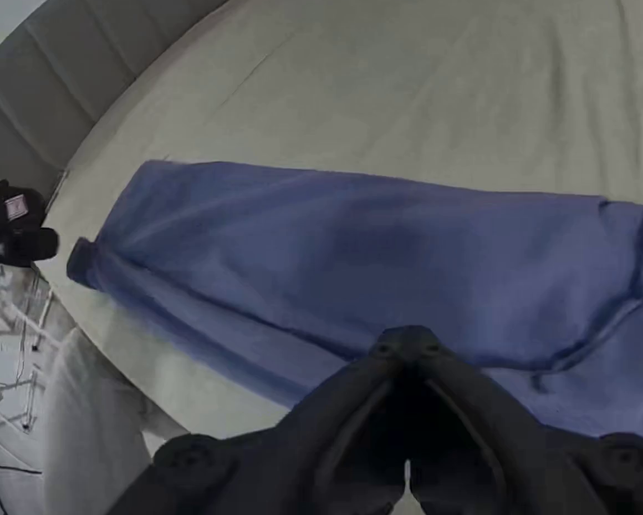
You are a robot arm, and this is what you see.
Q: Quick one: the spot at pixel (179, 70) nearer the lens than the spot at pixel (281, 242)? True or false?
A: false
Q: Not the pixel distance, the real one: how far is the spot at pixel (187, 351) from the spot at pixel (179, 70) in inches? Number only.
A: 22.6
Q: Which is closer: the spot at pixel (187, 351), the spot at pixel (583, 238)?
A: spot at pixel (583, 238)
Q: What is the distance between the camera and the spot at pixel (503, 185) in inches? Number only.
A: 7.5
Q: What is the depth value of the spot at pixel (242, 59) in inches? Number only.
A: 17.3
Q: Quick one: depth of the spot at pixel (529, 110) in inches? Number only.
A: 8.1
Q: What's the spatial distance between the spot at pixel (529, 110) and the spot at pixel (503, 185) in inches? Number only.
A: 3.6
